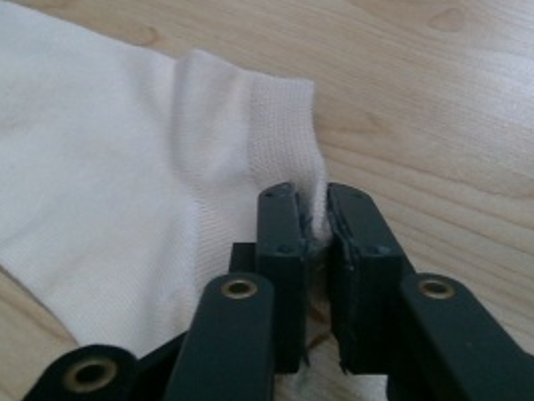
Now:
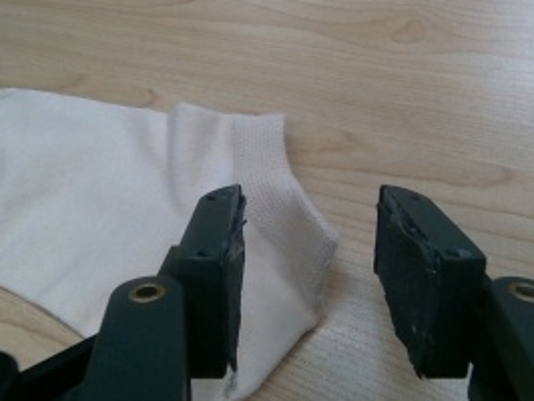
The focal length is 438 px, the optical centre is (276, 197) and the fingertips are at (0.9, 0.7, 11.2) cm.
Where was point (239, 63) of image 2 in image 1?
[259, 18]
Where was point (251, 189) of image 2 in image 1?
[268, 162]
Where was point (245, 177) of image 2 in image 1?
[263, 147]
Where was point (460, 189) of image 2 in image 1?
[489, 197]
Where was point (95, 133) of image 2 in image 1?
[85, 67]
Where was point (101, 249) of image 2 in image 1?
[79, 204]
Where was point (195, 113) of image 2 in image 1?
[211, 64]
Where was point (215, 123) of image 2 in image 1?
[233, 79]
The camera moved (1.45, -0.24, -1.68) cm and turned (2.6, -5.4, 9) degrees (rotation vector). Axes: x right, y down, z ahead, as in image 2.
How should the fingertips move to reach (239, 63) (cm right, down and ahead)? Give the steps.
Match in image 1: (259, 18)
Lens distortion: small
Corrected for the turn = (259, 18) rotated by (-2.6, 5.4, -9) degrees = (274, 43)
Shift in x = 274 - 239 = 35 px
Pixels from centre = 274 - 276 = -2 px
Depth = (focal length × move right - pixels from centre × move ahead) / shift = (438 × 1.45 - (-2) × (-1.68)) / 35 = (635.1 - 3.36) / 35 = 631.74 / 35 = 18.0 cm
Right of the camera = (x - centre x) × depth / focal length = (239 - 276) × 18.0 / 438 = -1.5 cm
Down from the camera = (y - centre y) × depth / focal length = (63 - 197) × 18.0 / 438 = -5.5 cm
From the fingertips = (right, down, depth) - fingertips = (-1.5, -5.5, 18.0) - (0.9, 0.7, 11.2) = (-2.4, -6.2, 6.8) cm
Between the fingers? no
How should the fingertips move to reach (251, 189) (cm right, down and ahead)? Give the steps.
Match in image 1: (268, 162)
Lens distortion: small
Corrected for the turn = (268, 162) rotated by (-2.6, 5.4, -9) degrees = (305, 180)
Shift in x = 305 - 251 = 54 px
Pixels from centre = 305 - 276 = 29 px
Depth = (focal length × move right - pixels from centre × move ahead) / shift = (438 × 1.45 - 29 × (-1.68)) / 54 = (635.1 - (-48.72)) / 54 = 683.82 / 54 = 12.7 cm
Right of the camera = (x - centre x) × depth / focal length = (251 - 276) × 12.7 / 438 = -0.7 cm
Down from the camera = (y - centre y) × depth / focal length = (189 - 197) × 12.7 / 438 = -0.2 cm
From the fingertips = (right, down, depth) - fingertips = (-0.7, -0.2, 12.7) - (0.9, 0.7, 11.2) = (-1.6, -0.9, 1.5) cm
Between the fingers? no
